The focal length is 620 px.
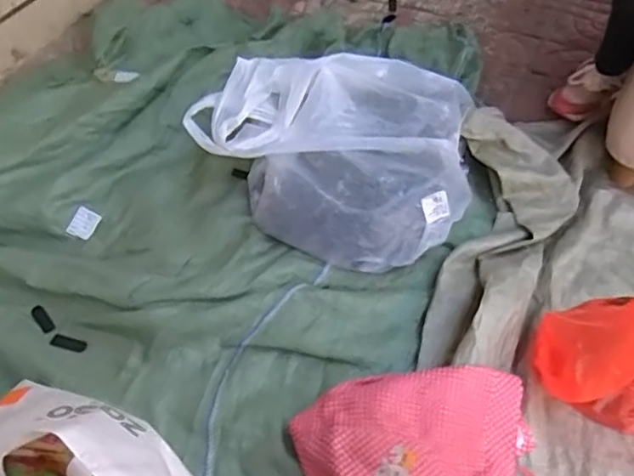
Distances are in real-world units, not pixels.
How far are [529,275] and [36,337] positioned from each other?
0.719 metres

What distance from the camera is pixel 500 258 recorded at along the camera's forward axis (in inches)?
36.74

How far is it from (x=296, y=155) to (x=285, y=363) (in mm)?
340

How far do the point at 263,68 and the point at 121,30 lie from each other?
18.41 inches

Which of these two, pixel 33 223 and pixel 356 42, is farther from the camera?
pixel 356 42

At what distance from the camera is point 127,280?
0.932 m

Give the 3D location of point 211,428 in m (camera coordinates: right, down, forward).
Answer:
(-0.139, 0.250, 0.813)

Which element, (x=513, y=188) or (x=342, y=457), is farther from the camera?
(x=513, y=188)

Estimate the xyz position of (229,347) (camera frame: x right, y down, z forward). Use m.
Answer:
(-0.125, 0.157, 0.890)

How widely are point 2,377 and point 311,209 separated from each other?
19.72 inches

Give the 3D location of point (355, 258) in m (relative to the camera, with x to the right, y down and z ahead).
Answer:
(0.059, 0.032, 0.942)

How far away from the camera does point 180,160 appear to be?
116.6 centimetres

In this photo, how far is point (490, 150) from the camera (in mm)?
1021

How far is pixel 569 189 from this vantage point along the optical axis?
1.004 m

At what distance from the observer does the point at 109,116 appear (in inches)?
45.66

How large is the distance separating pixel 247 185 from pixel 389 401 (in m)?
0.478

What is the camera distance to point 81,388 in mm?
858

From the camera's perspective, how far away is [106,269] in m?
0.936

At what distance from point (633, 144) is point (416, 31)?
1.860 feet

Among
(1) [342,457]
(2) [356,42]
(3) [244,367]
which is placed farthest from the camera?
(2) [356,42]

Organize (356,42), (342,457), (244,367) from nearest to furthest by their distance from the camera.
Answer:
(342,457), (244,367), (356,42)

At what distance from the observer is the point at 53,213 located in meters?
1.052
